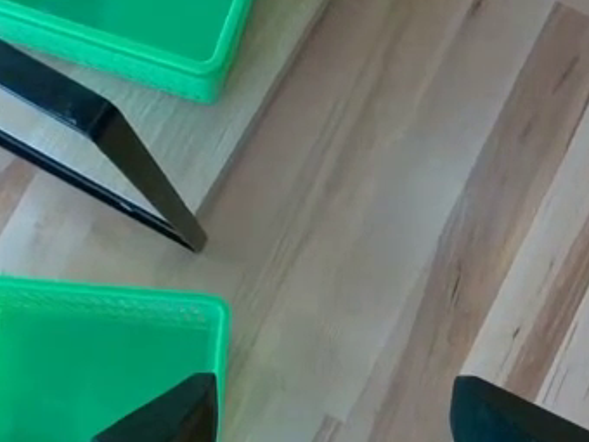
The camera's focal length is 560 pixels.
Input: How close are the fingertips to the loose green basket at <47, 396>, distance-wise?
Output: about 25.1 centimetres
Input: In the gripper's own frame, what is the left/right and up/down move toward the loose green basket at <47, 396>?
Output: 14.8 centimetres left / 9.8 centimetres down
